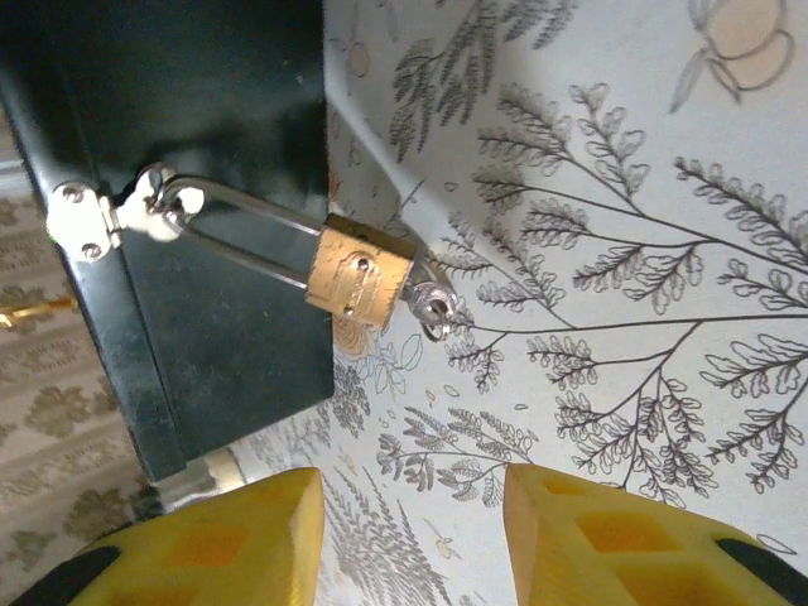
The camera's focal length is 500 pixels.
> What advance is still needed to bring the fingertips level with the small brass padlock at (360, 282) in centimetres? Tell me briefly.
About 5.6 cm.
> In this wrist-cam shot, is the small brass padlock at (360, 282) on the left or the right side of the fingers? Tell me briefly.
Looks like left.
> What up/down adjustment of the end effector, in its own frame, centers it on the small brass padlock at (360, 282) in centimetres? Tell me briefly.
About 1.9 cm up.
